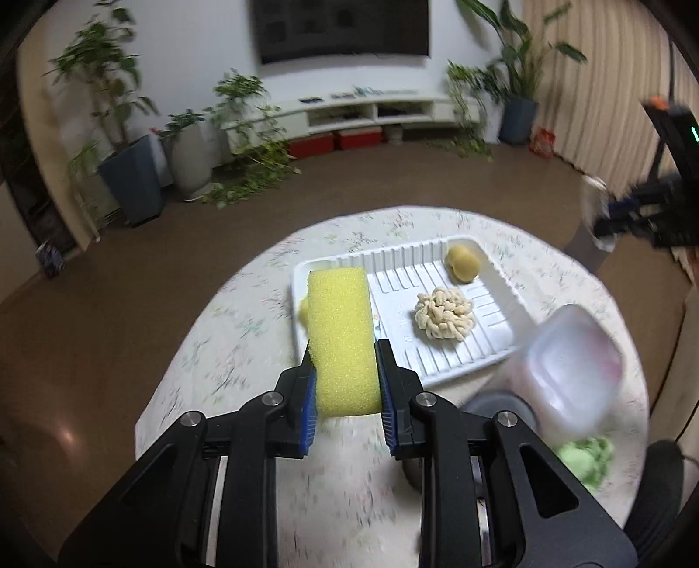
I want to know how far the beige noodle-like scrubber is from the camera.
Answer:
27.7cm
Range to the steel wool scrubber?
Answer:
no steel wool scrubber in this image
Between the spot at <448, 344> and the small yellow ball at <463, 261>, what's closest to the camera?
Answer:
the spot at <448, 344>
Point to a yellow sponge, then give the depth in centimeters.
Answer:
<341, 332>, 10.0cm
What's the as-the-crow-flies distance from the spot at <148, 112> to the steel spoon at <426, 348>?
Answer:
steel spoon not visible
